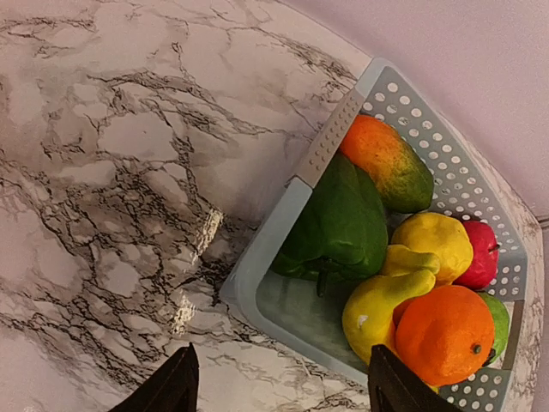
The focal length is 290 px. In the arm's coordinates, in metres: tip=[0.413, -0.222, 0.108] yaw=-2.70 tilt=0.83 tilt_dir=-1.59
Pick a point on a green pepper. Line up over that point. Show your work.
Green pepper: pixel (336, 240)
Going straight down, the gripper lands at: (218, 331)
Error right in the image ≈ 0.047 m
Error up in the image ≈ 0.053 m
Image right, in the arm's axes = (cos(yaw), sin(yaw)) = (cos(-2.70), sin(-2.70)) = (-0.904, -0.427)
Image up, in the arm's axes = (-sin(yaw), cos(yaw)) = (0.427, -0.904)
Move = error right · image right + error up · image up = 0.047 · (-0.904, -0.427) + 0.053 · (0.427, -0.904) = (-0.020, -0.068) m
Target = tip + move = (0.413, -0.222) + (-0.020, -0.068) = (0.393, -0.290) m
Distance to move = √((-0.020)² + (-0.068)²) = 0.071 m
Already lined up (within 0.02 m)? 0.071 ≥ 0.02, so no
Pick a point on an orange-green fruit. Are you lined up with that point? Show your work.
Orange-green fruit: pixel (372, 145)
Going straight down, the gripper lands at: (218, 331)
Error right in the image ≈ 0.096 m
Error up in the image ≈ 0.129 m
Image right, in the arm's axes = (cos(yaw), sin(yaw)) = (cos(-2.70), sin(-2.70)) = (-0.904, -0.427)
Image up, in the arm's axes = (-sin(yaw), cos(yaw)) = (0.427, -0.904)
Move = error right · image right + error up · image up = 0.096 · (-0.904, -0.427) + 0.129 · (0.427, -0.904) = (-0.032, -0.158) m
Target = tip + move = (0.413, -0.222) + (-0.032, -0.158) = (0.381, -0.380) m
Distance to move = √((-0.032)² + (-0.158)²) = 0.161 m
Lined up (within 0.02 m)? 0.161 ≥ 0.02, so no
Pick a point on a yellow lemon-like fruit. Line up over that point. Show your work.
Yellow lemon-like fruit: pixel (430, 232)
Going straight down, the gripper lands at: (218, 331)
Error right in the image ≈ 0.153 m
Error up in the image ≈ 0.068 m
Image right, in the arm's axes = (cos(yaw), sin(yaw)) = (cos(-2.70), sin(-2.70)) = (-0.904, -0.427)
Image up, in the arm's axes = (-sin(yaw), cos(yaw)) = (0.427, -0.904)
Move = error right · image right + error up · image up = 0.153 · (-0.904, -0.427) + 0.068 · (0.427, -0.904) = (-0.109, -0.127) m
Target = tip + move = (0.413, -0.222) + (-0.109, -0.127) = (0.304, -0.349) m
Distance to move = √((-0.109)² + (-0.127)²) = 0.167 m
Already lined up (within 0.02 m)? 0.167 ≥ 0.02, so no
